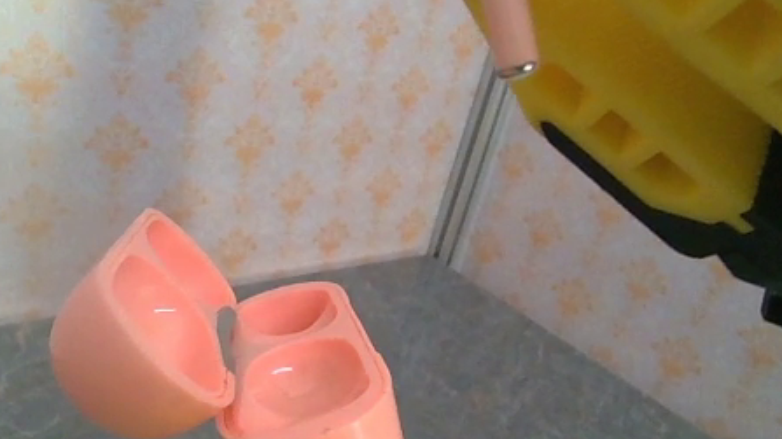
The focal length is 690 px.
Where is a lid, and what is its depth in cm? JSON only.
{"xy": [137, 361], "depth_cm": 6.9}
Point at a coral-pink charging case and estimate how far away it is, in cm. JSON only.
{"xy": [308, 422], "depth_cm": 7.6}
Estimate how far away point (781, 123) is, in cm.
8.9
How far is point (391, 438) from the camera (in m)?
0.079
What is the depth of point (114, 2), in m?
0.557
